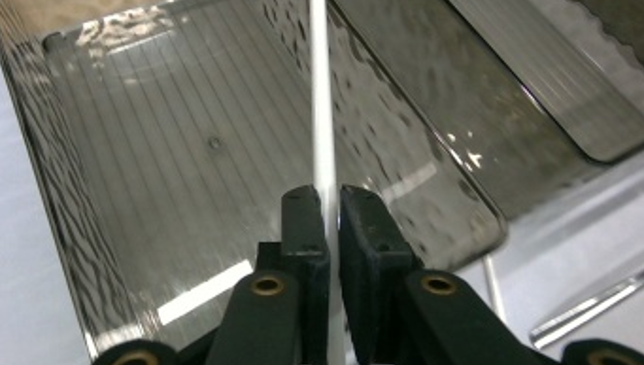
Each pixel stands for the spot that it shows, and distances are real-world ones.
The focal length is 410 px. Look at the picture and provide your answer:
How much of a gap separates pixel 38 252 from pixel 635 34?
1.281 ft

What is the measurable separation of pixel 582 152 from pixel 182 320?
20.0cm

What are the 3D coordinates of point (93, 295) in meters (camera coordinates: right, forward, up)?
(-0.082, 0.141, -0.041)

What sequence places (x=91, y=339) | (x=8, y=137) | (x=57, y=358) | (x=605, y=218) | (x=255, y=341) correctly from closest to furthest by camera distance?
(x=255, y=341) → (x=91, y=339) → (x=57, y=358) → (x=8, y=137) → (x=605, y=218)

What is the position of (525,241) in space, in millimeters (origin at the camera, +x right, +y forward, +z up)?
(120, 248, -35)

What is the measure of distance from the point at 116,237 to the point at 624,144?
326 mm

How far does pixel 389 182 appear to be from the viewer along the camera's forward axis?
0.228 m

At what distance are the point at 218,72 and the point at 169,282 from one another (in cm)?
14.0

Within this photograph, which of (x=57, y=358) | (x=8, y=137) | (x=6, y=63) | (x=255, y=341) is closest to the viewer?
(x=255, y=341)

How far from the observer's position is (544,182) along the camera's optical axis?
0.679ft

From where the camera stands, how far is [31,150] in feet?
0.482

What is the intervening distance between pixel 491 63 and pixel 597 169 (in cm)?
6.7

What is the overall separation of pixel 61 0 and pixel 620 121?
0.384 metres

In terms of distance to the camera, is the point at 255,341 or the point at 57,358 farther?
the point at 57,358

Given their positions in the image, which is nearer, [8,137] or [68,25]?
[8,137]

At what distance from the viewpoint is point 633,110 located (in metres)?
0.302

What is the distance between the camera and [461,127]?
0.801ft

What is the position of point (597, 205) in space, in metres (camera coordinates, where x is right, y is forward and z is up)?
(0.171, 0.266, -0.014)

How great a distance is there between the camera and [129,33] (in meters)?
0.277

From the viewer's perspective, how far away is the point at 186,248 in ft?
0.709

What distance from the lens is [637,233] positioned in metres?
0.260

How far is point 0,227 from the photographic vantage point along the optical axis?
21.0 cm

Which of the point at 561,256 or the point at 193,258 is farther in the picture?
the point at 561,256
